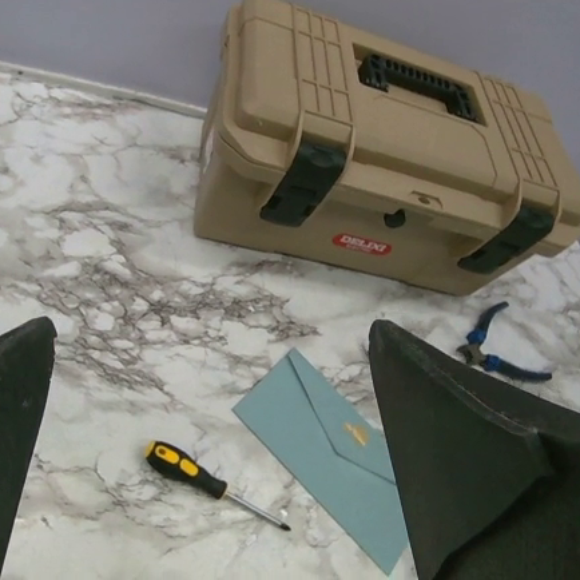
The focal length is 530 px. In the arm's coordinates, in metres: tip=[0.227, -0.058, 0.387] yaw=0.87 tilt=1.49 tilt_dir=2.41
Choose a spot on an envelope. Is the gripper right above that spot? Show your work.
Envelope: at (309, 426)
Where the gripper would land: (81, 531)
Error right in the picture: about 0.222 m
Error up in the picture: about 0.112 m
Picture right, in the arm's axes = (cos(yaw), sin(yaw)) = (cos(0.87), sin(0.87)) = (0.645, 0.764)
Picture up, in the arm's axes = (-sin(yaw), cos(yaw)) = (-0.764, 0.645)
Move = error right * picture right + error up * picture up = 0.222 * (0.645, 0.764) + 0.112 * (-0.764, 0.645) = (0.058, 0.242) m
New position = tip + move = (0.227, -0.058) + (0.058, 0.242) = (0.285, 0.184) m
Distance to move = sqrt(0.058^2 + 0.242^2) = 0.249 m
Lined up (within 0.02 m)? 0.249 >= 0.02, so no
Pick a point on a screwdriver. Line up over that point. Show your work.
Screwdriver: at (167, 459)
Where the gripper would land: (81, 531)
Error right in the picture: about 0.065 m
Error up in the picture: about 0.060 m
Picture right, in the arm's axes = (cos(yaw), sin(yaw)) = (cos(0.87), sin(0.87)) = (0.645, 0.764)
Picture up, in the arm's axes = (-sin(yaw), cos(yaw)) = (-0.764, 0.645)
Move = error right * picture right + error up * picture up = 0.065 * (0.645, 0.764) + 0.060 * (-0.764, 0.645) = (-0.004, 0.088) m
New position = tip + move = (0.227, -0.058) + (-0.004, 0.088) = (0.223, 0.030) m
Distance to move = sqrt((-0.004)^2 + 0.088^2) = 0.088 m
Lined up before the move (within 0.02 m)? 0.088 >= 0.02, so no
